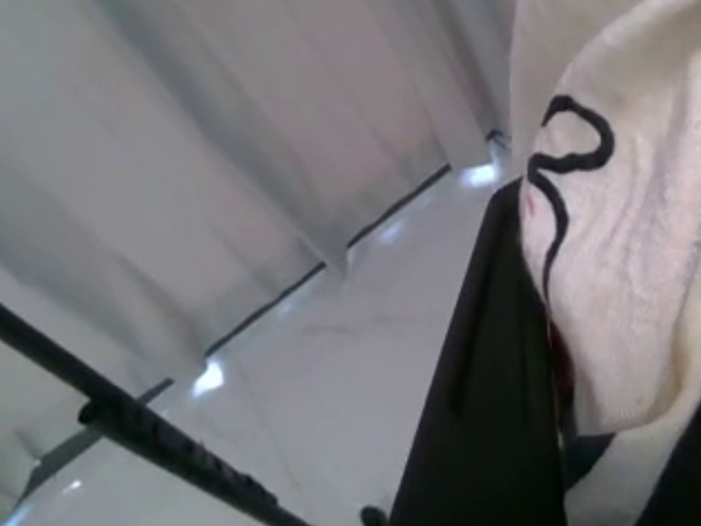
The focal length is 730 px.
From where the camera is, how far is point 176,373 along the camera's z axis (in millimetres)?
1681

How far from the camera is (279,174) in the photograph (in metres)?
1.554

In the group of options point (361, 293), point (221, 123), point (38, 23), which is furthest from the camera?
point (361, 293)

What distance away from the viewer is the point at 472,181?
169.5 cm

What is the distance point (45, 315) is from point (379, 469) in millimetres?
692

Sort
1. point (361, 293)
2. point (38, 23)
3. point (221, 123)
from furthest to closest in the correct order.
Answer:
point (361, 293), point (221, 123), point (38, 23)

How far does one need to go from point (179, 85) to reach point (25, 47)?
24.3cm

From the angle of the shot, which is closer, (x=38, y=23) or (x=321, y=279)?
(x=38, y=23)

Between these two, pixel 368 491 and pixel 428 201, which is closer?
pixel 368 491

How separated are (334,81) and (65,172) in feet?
1.705

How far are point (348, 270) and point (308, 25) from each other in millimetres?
569

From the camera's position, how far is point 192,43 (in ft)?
4.349

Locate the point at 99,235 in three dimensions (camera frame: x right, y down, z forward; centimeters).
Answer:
(-46.0, -5.5, 146.7)

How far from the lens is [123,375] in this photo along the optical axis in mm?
1664

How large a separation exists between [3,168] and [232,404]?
2.112 feet

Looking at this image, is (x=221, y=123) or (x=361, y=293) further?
(x=361, y=293)

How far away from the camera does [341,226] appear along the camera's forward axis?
1701 millimetres

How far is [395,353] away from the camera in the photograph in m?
1.506

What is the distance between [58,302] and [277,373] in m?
0.442

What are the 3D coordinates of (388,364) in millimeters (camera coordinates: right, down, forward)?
(85, 206, 1499)

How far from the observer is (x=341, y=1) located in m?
1.390

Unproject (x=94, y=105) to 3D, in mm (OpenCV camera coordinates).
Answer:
(-427, -271, 1321)

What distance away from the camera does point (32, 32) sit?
1.209 meters
